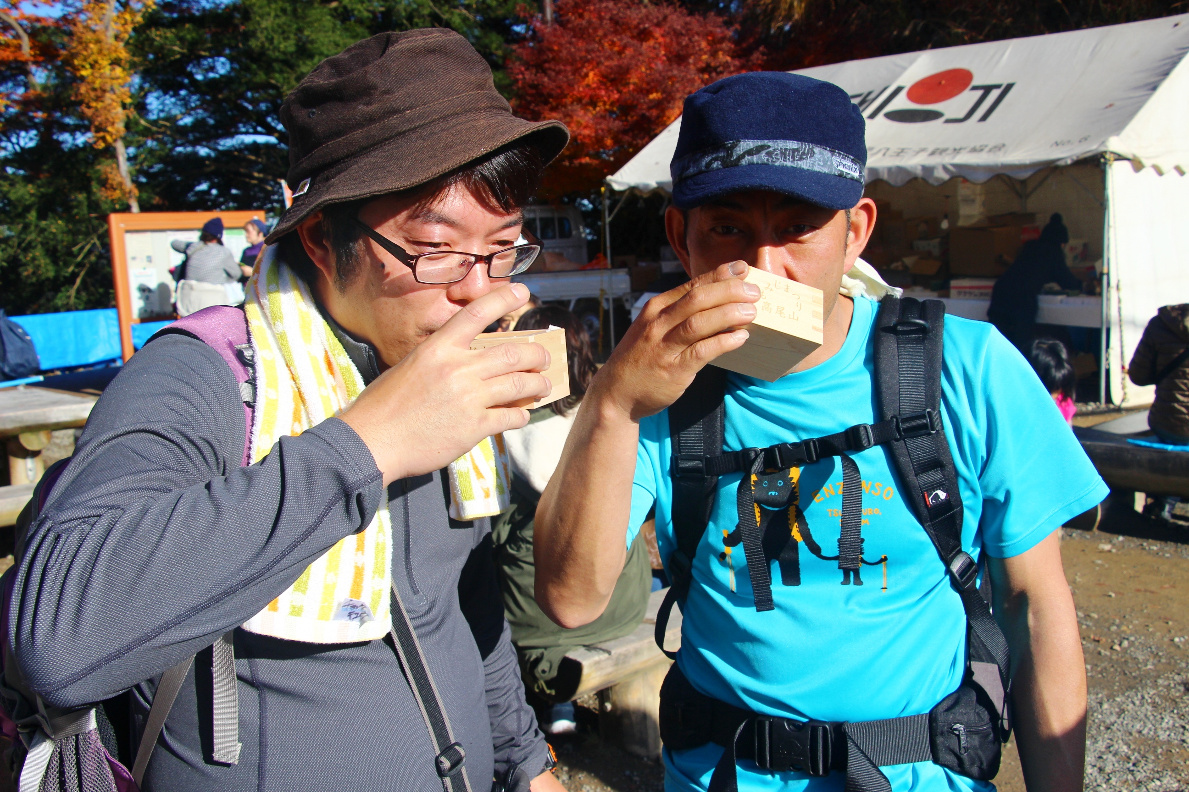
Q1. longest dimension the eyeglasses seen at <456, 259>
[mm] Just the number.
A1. 169

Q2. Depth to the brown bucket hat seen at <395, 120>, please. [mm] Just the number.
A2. 906

